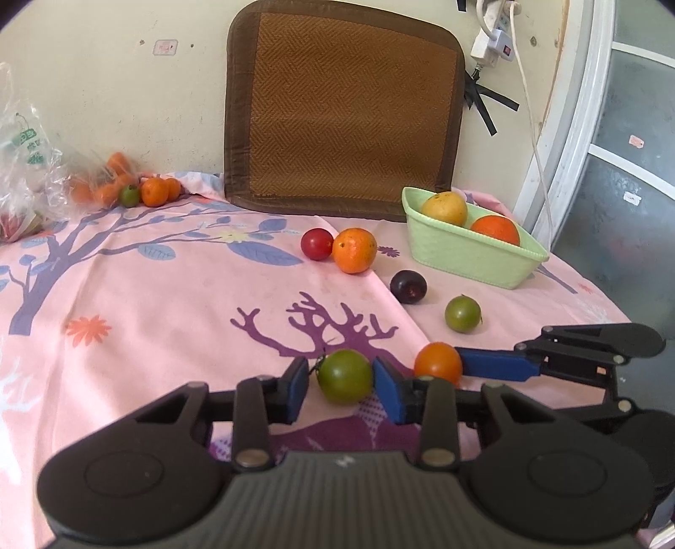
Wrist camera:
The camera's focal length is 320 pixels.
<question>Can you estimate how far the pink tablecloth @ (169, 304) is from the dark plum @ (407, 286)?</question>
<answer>17.5 centimetres</answer>
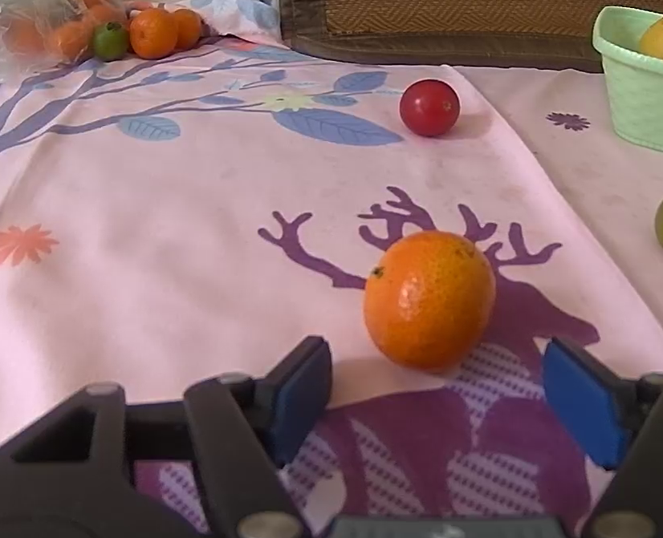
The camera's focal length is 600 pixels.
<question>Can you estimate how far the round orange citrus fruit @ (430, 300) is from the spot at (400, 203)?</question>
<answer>9.7 centimetres</answer>
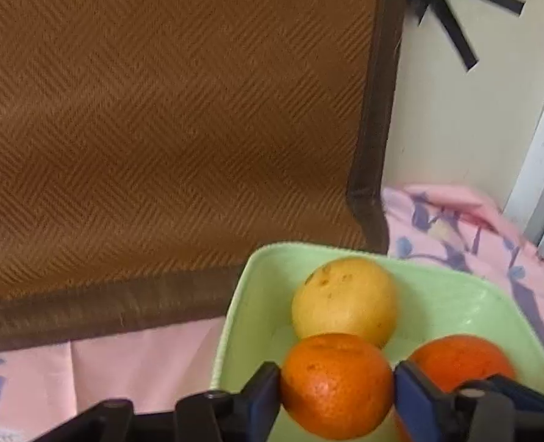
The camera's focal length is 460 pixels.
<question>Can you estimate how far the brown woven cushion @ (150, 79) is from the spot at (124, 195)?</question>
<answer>8.5 centimetres</answer>
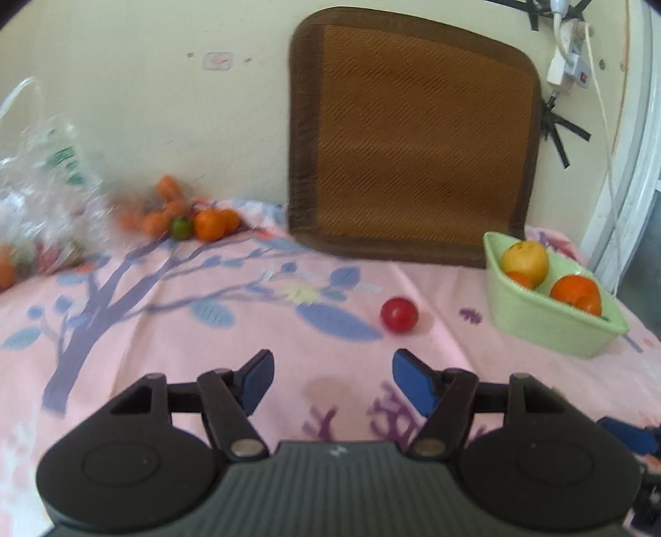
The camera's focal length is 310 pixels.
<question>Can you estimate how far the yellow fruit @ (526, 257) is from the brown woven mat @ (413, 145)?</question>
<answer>20.4 centimetres</answer>
